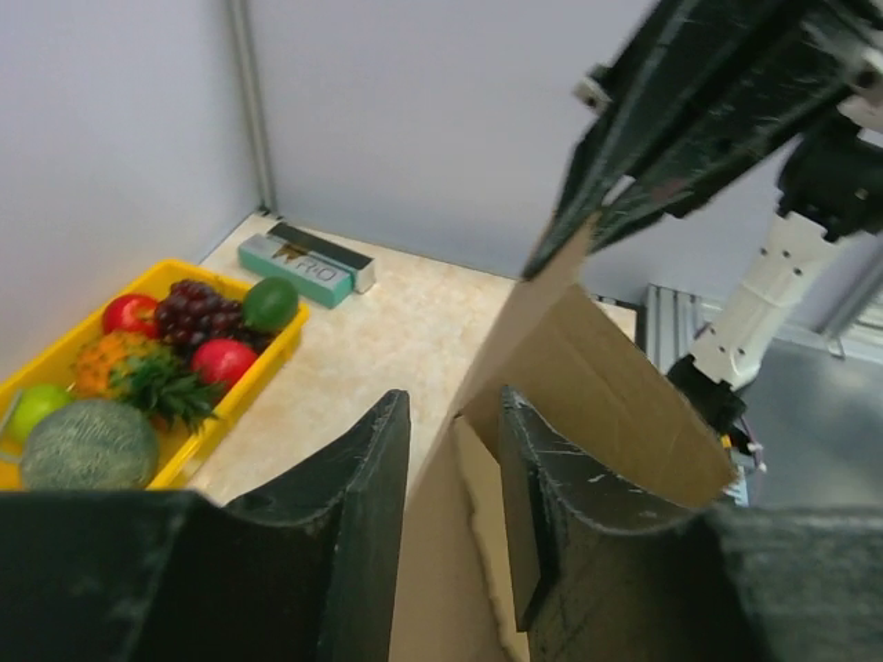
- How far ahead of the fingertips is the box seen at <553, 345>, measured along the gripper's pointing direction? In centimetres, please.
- Close to 0.7 centimetres.
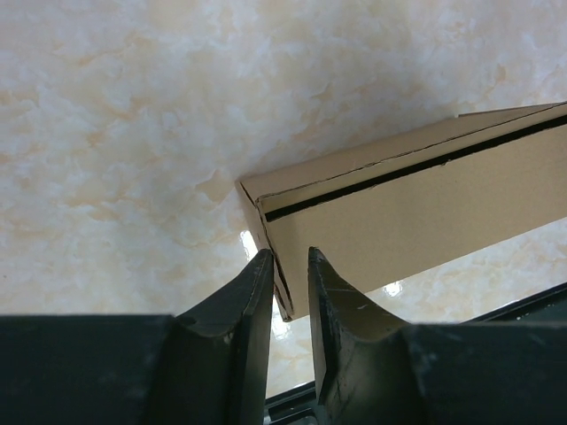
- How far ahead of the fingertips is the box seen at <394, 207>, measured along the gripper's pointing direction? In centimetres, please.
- Close to 4.5 centimetres.
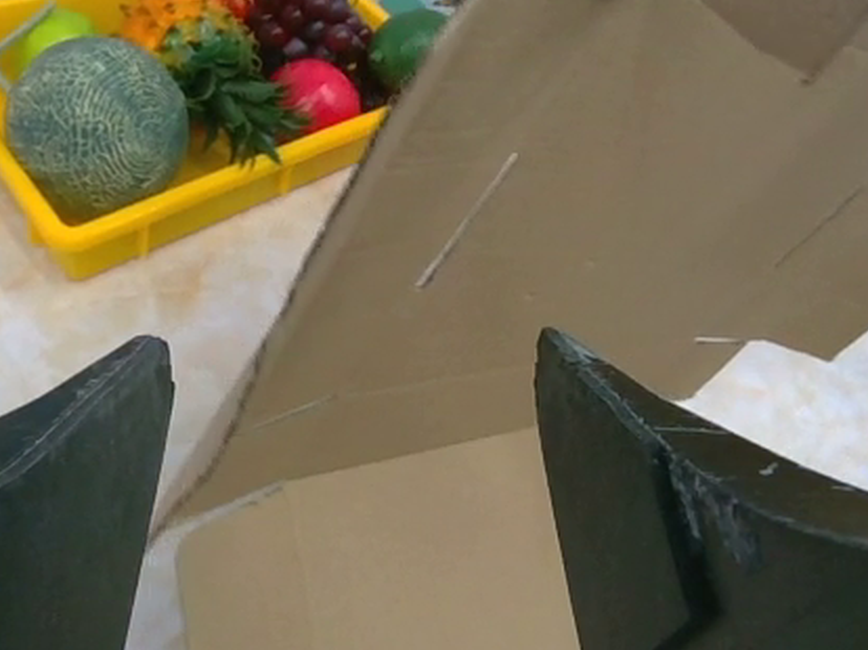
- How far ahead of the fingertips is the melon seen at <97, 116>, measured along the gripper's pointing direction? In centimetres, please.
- Close to 30.4 centimetres.
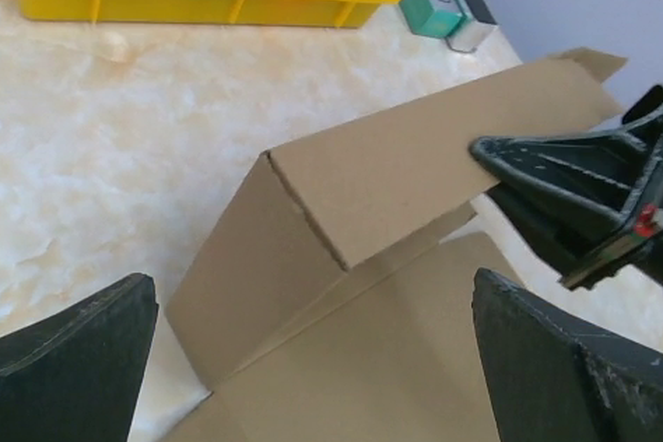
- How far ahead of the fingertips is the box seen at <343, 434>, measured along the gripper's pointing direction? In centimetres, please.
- Close to 4.5 centimetres.
